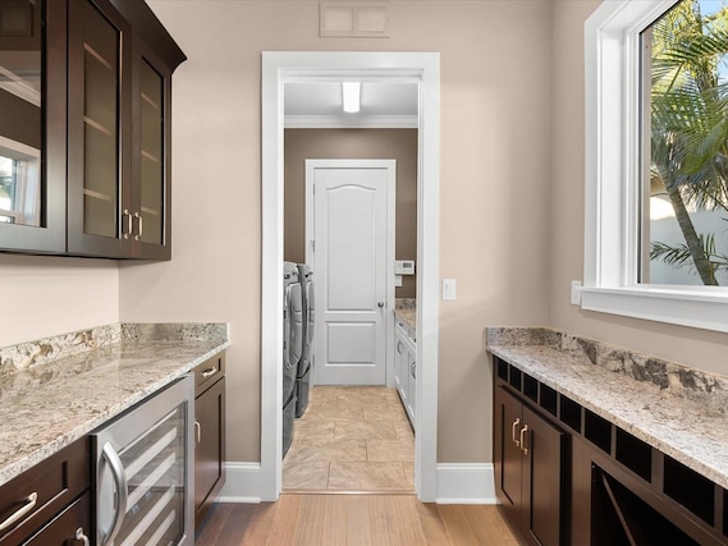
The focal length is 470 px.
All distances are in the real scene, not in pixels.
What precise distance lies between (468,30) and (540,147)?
72 cm

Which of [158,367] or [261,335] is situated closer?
[158,367]

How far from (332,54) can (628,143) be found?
4.83 ft

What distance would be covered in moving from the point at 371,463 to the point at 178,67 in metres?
2.54

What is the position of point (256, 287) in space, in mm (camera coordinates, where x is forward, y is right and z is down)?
(2449, -565, 74)

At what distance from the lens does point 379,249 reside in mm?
4816

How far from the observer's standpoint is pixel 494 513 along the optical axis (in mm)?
2376

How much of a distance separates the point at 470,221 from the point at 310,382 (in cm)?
276

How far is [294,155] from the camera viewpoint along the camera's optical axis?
480cm

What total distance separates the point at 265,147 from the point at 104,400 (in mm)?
1520

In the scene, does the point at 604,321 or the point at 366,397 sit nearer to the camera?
the point at 604,321

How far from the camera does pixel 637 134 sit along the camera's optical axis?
2004 millimetres

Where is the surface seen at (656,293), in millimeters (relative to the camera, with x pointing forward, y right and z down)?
(1621, 1001, 70)

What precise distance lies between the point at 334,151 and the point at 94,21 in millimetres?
3270

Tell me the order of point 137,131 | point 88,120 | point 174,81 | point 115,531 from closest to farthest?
1. point 115,531
2. point 88,120
3. point 137,131
4. point 174,81

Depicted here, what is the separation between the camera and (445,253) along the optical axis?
247 cm

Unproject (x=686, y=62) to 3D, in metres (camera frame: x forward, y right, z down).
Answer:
(1.70, 1.16, -0.76)

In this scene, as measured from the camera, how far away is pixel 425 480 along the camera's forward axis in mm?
2477

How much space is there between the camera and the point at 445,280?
97.4 inches

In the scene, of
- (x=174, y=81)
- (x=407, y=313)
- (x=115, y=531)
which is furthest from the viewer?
(x=407, y=313)

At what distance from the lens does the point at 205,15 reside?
242 centimetres

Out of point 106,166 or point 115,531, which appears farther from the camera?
point 106,166

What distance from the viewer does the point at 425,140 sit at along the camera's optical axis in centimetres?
246
